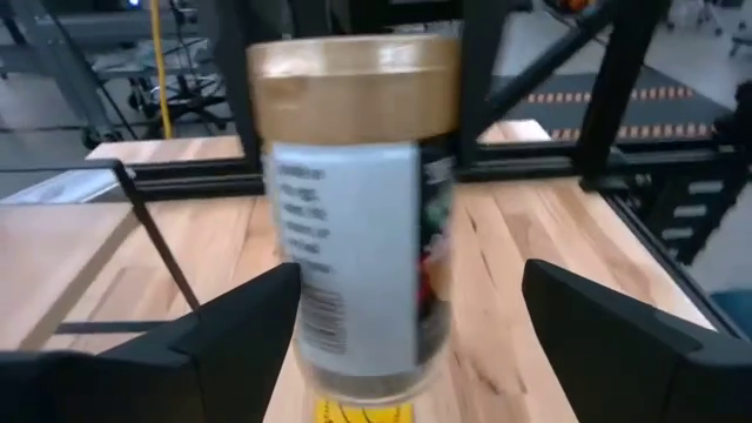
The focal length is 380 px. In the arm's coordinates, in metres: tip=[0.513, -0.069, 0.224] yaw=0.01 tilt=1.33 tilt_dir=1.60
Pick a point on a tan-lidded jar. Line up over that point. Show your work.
Tan-lidded jar: pixel (358, 223)
Spot straight below the gripper: (414, 281)
Offset right in the picture ~ -0.014 m
Offset up in the picture ~ -0.003 m
Picture right, in the arm's axes = (cos(yaw), sin(yaw)) = (cos(0.01), sin(0.01)) = (1.000, 0.010)
Picture up, in the arm's axes = (-sin(yaw), cos(yaw)) = (-0.010, 1.000)
Move = offset right * picture right + offset up * picture up = -0.014 * (1.000, 0.010) + (-0.003) * (-0.010, 1.000) = (-0.014, -0.003) m
New position = tip + move = (0.513, -0.069) + (-0.014, -0.003) = (0.499, -0.072) m
Length of the move = sqrt((-0.014)**2 + (-0.003)**2) = 0.014 m
Lined up to begin with (within 0.02 m)? 0.014 < 0.02, so yes
